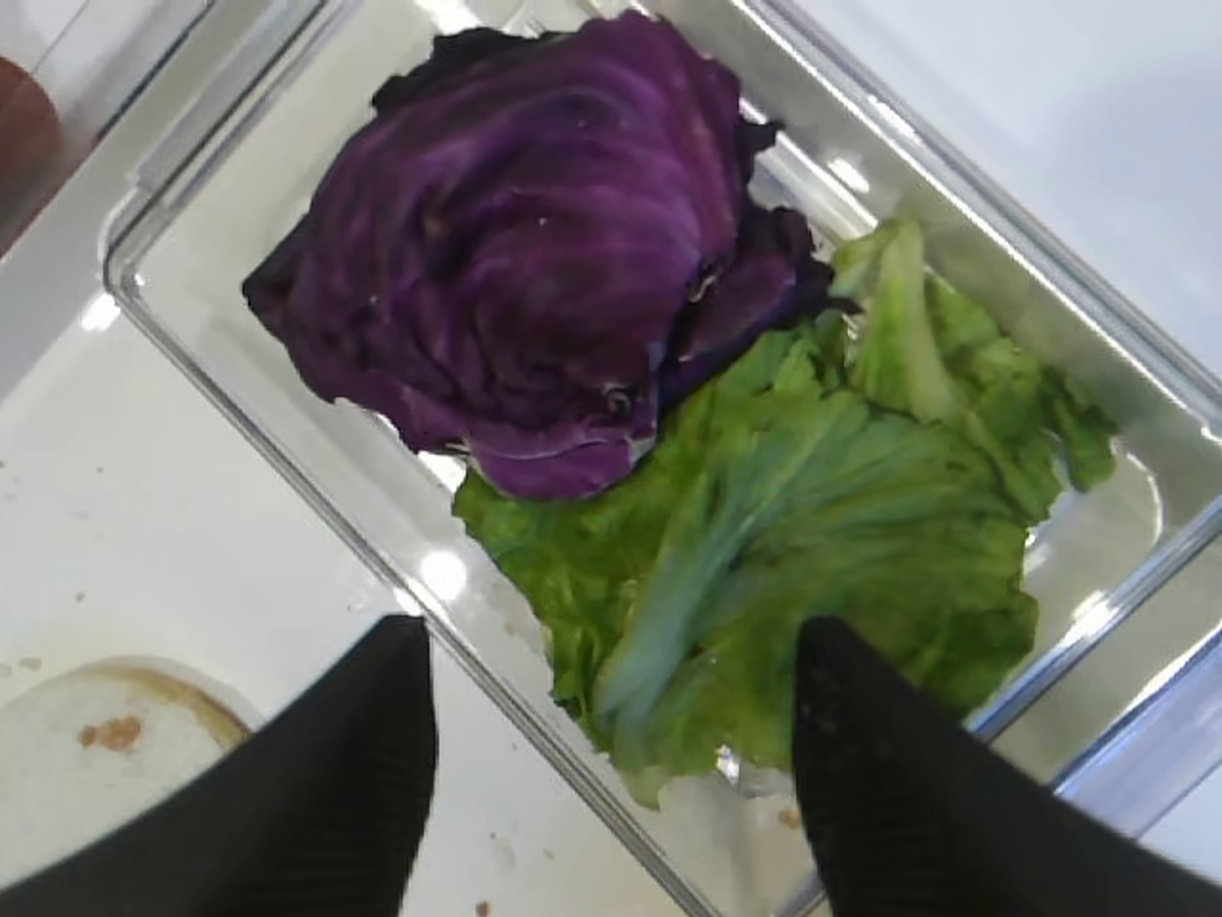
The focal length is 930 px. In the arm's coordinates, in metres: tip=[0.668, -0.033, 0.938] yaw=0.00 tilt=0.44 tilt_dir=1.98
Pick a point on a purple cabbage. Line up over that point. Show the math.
Purple cabbage: pixel (537, 251)
Where the gripper would land: (676, 600)
Error right in the picture ≈ -0.030 m
Error up in the picture ≈ 0.071 m
Picture right, in the arm's axes = (cos(yaw), sin(yaw)) = (cos(0.00), sin(0.00)) = (1.000, 0.000)
Picture up, in the arm's axes = (-sin(yaw), cos(yaw)) = (0.000, 1.000)
Move = error right * picture right + error up * picture up = -0.030 * (1.000, 0.000) + 0.071 * (0.000, 1.000) = (-0.030, 0.071) m
Target = tip + move = (0.668, -0.033) + (-0.030, 0.071) = (0.638, 0.038) m
Length of the move = sqrt((-0.030)^2 + 0.071^2) = 0.077 m
Lined up to begin with (within 0.02 m)? 0.077 >= 0.02, so no
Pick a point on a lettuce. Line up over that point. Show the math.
Lettuce: pixel (802, 537)
Where the gripper would land: (676, 600)
Error right in the picture ≈ 0.025 m
Error up in the picture ≈ 0.012 m
Picture right, in the arm's axes = (cos(yaw), sin(yaw)) = (cos(0.00), sin(0.00)) = (1.000, 0.000)
Picture up, in the arm's axes = (-sin(yaw), cos(yaw)) = (0.000, 1.000)
Move = error right * picture right + error up * picture up = 0.025 * (1.000, 0.000) + 0.012 * (0.000, 1.000) = (0.025, 0.012) m
Target = tip + move = (0.668, -0.033) + (0.025, 0.012) = (0.693, -0.021) m
Length of the move = sqrt(0.025^2 + 0.012^2) = 0.028 m
Lined up to begin with (within 0.02 m)? 0.028 >= 0.02, so no
